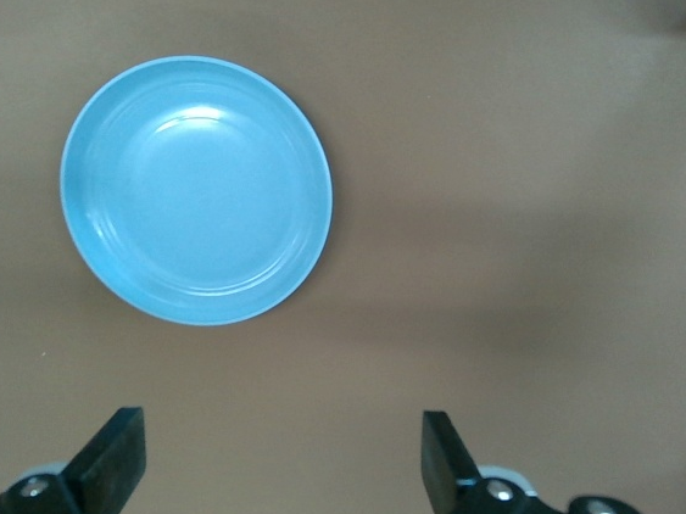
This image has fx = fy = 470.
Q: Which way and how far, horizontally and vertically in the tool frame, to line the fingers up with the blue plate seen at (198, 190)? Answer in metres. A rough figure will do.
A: 0.08 metres left / 0.08 metres up.
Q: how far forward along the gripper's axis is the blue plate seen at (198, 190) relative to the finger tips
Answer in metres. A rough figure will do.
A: 0.21 metres.
